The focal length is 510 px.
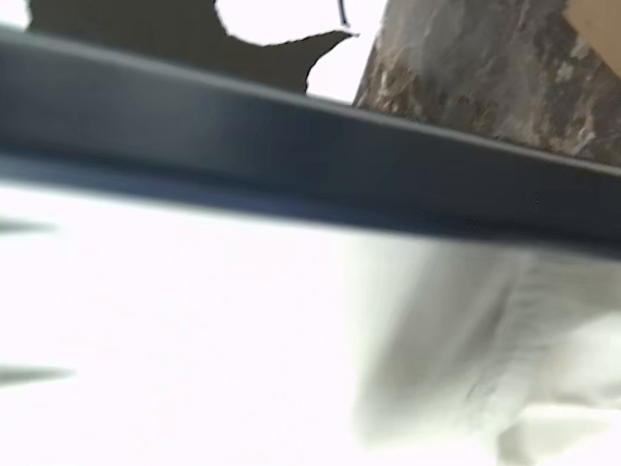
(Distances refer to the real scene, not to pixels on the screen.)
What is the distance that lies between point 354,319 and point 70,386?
0.04 m

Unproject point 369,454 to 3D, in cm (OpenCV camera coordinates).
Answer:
(1.2, 4.4, 10.5)

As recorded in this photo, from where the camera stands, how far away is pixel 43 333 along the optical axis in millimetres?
83

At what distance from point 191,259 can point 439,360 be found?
4.5cm

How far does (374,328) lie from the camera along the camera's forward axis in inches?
3.33

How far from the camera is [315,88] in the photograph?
1.482 ft

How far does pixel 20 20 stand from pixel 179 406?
35.6 cm

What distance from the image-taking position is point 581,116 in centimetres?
21.3

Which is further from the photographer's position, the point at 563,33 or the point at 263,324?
the point at 563,33

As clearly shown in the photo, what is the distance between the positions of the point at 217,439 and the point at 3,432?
3.2 cm

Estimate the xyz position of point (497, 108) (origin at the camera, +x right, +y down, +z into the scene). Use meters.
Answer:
(0.100, -0.061, 0.268)

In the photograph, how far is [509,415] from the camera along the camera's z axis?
4.04 inches

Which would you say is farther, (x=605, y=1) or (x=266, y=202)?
(x=605, y=1)

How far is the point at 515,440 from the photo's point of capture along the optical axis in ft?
0.36

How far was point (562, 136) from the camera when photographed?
0.22 m

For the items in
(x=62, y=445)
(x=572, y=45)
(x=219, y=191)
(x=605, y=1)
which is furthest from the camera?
(x=572, y=45)

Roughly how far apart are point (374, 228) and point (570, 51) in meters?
0.20

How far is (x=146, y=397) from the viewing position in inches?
3.59

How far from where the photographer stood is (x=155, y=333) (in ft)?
0.28

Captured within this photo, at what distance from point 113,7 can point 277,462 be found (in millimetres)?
347

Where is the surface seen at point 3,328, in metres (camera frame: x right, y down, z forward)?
(-0.041, 0.013, 0.082)

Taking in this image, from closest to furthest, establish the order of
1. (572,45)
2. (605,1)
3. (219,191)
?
(219,191)
(605,1)
(572,45)

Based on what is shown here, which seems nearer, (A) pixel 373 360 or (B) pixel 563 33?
(A) pixel 373 360
